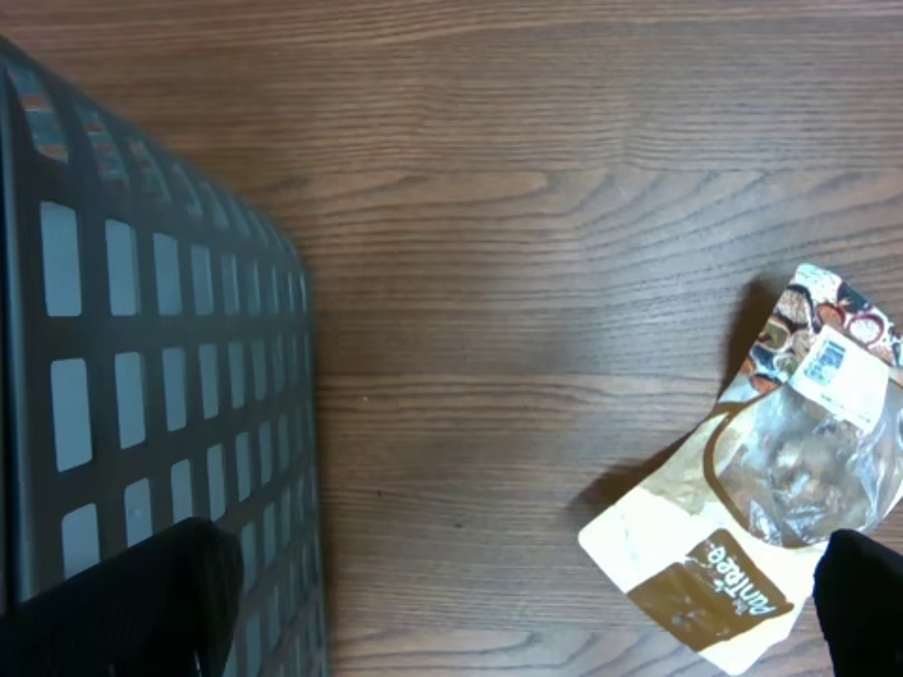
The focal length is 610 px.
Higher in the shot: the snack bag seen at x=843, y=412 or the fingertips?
the snack bag seen at x=843, y=412
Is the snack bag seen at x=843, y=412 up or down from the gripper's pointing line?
down
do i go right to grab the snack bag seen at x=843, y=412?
yes
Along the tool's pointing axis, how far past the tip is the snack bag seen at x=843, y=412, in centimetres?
20.4 centimetres
